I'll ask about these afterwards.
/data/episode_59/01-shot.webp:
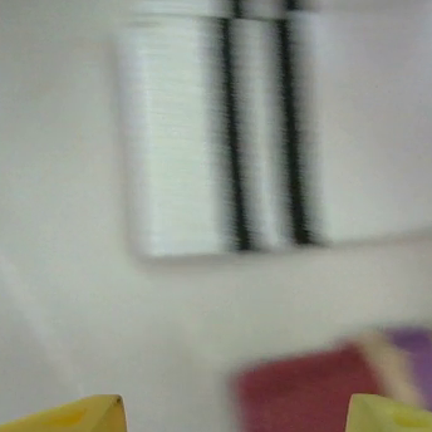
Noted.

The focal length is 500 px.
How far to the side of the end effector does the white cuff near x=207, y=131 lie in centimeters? left: 0.9
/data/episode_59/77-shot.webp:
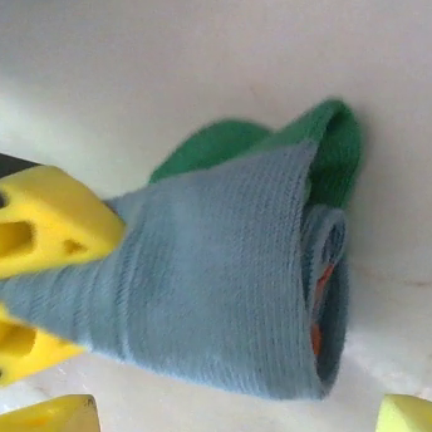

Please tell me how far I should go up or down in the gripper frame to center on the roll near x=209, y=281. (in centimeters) up: 1.0
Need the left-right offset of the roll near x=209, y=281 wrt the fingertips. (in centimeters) left: 0.7
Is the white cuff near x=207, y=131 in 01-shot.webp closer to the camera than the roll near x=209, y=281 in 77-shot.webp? No.
